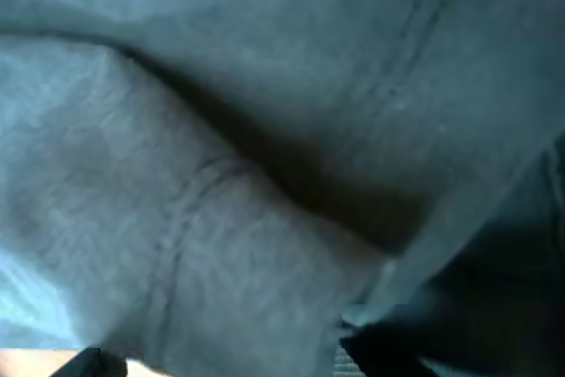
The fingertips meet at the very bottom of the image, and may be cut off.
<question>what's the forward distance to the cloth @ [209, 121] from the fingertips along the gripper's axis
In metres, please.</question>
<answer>approximately 0.044m</answer>
